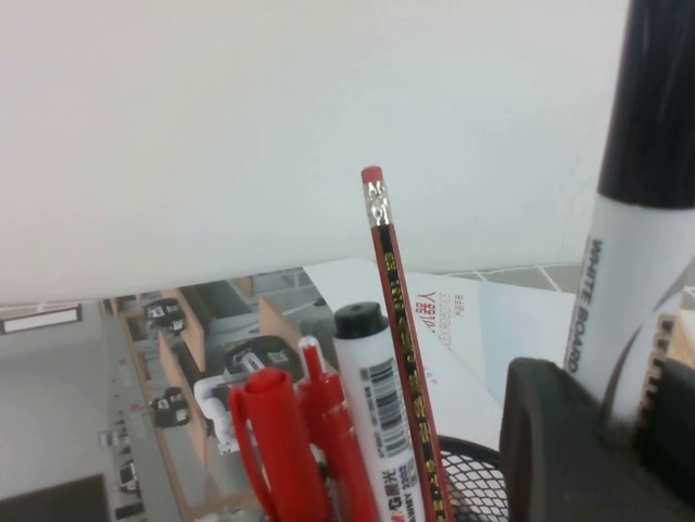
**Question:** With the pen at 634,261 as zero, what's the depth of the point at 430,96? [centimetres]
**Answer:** The point at 430,96 sits 31.1 cm further back.

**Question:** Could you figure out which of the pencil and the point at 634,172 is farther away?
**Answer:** The pencil lies farther out.

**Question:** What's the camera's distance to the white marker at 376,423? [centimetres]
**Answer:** I'd say 18.0 cm.

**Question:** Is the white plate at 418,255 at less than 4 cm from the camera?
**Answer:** I can't find the white plate in this picture.

